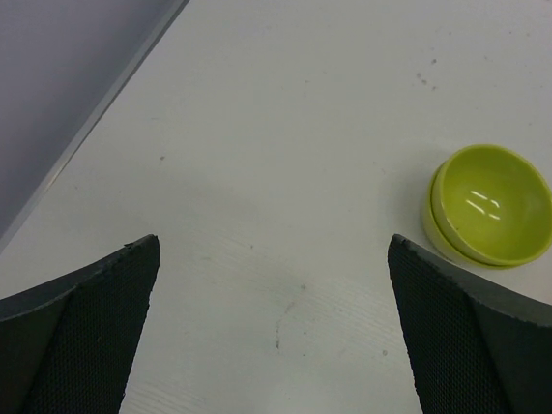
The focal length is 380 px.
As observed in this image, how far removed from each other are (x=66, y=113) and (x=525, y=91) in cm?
54.0

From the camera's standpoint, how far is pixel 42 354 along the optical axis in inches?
3.27

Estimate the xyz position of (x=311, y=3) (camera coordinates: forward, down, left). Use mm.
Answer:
(475, -261, -46)

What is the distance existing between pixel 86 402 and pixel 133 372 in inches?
9.70

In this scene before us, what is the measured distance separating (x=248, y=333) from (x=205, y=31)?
347mm

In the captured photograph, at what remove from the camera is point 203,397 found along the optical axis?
1.035 ft

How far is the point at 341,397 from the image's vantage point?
1.049 feet

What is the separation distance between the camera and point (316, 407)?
0.32 meters

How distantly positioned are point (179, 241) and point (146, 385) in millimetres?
125

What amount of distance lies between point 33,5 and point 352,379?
16.94 inches

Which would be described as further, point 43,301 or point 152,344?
point 152,344

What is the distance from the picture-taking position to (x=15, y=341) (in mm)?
76

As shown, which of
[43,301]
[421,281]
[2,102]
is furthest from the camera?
[2,102]

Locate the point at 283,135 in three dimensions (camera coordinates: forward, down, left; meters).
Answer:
(0.405, -0.076, -0.009)

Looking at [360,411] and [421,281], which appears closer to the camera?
[421,281]

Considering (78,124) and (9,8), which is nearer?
(9,8)

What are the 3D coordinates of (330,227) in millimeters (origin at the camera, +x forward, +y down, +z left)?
(371, 20, -54)

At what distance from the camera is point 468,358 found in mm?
84

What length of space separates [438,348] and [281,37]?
0.43 meters

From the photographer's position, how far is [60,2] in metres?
0.36

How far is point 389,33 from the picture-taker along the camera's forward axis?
465 millimetres

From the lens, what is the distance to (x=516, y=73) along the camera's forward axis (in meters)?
0.45

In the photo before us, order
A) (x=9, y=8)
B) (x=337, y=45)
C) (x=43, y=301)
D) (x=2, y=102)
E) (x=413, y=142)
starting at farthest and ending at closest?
(x=337, y=45) > (x=413, y=142) > (x=2, y=102) > (x=9, y=8) > (x=43, y=301)
